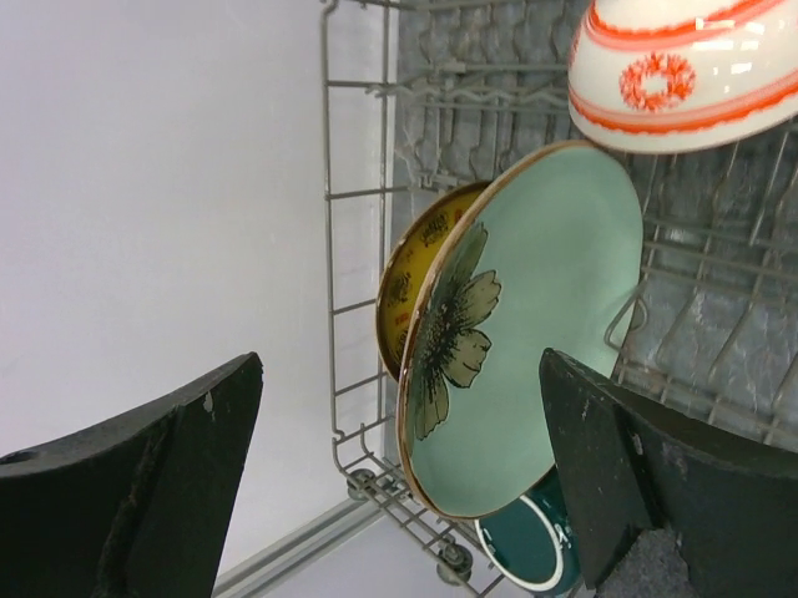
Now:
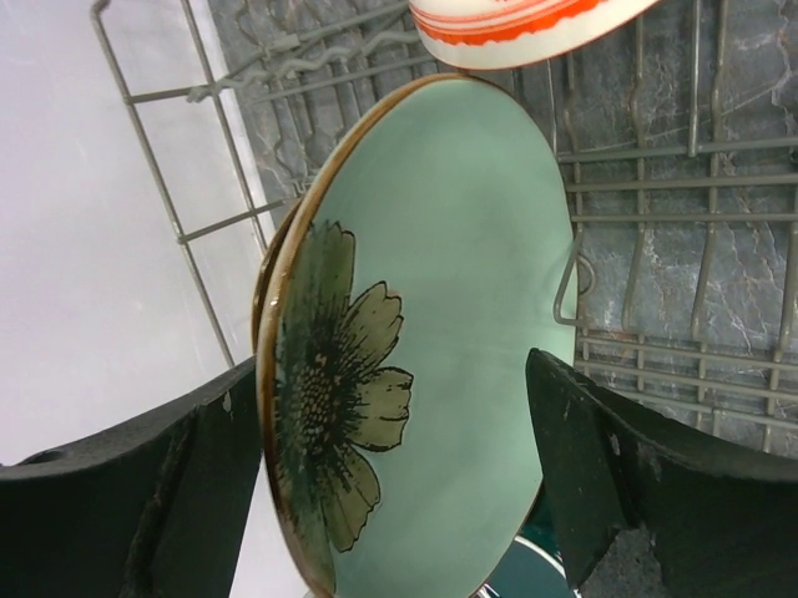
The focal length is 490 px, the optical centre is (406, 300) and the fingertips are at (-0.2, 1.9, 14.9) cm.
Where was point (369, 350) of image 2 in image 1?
[471, 314]
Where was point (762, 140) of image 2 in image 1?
out of view
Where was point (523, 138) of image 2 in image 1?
[623, 198]
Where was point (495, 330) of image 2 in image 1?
[557, 335]
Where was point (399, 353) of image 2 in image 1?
[488, 324]
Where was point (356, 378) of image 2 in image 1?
[458, 329]
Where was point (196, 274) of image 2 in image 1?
[328, 227]
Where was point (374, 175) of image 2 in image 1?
[516, 199]
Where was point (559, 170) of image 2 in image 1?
[643, 227]
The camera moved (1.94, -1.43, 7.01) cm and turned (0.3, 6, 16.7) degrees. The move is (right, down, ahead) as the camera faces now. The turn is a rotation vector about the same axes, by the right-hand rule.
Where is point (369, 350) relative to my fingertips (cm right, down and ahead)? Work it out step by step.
Match in image 1: (471, 314)
Lens distortion: small
With the camera's turn undone = (471, 314) rotated by (-0.3, -6, -16.7) degrees = (422, 305)
Parallax in x = 422 - 369 = 53 px
Pixels from centre = 422 - 406 = 16 px
Depth = (focal length * move right - pixels from centre * move ahead) / parallax = (490 * 1.94 - 16 * 7.01) / 53 = (950.6 - 112.16) / 53 = 838.44 / 53 = 15.8 cm
Right of the camera = (x - centre x) * depth / focal length = (369 - 406) * 15.8 / 490 = -1.2 cm
Down from the camera = (y - centre y) * depth / focal length = (350 - 300) * 15.8 / 490 = 1.6 cm
From the fingertips = (right, down, depth) - fingertips = (-1.2, 1.6, 15.8) - (-0.2, 1.9, 14.9) = (-1.0, -0.3, 0.9) cm
Is that point where the fingertips would close? maybe
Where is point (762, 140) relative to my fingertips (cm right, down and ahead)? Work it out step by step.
Match in image 1: out of view, so can't triangulate
Estimated depth: about 18.3 cm
Right of the camera: about 13.5 cm
Down from the camera: about -6.1 cm
From the fingertips = (right, down, depth) - fingertips = (13.5, -6.1, 18.3) - (-0.2, 1.9, 14.9) = (13.7, -8.0, 3.4) cm
Is that point where the fingertips would close? no
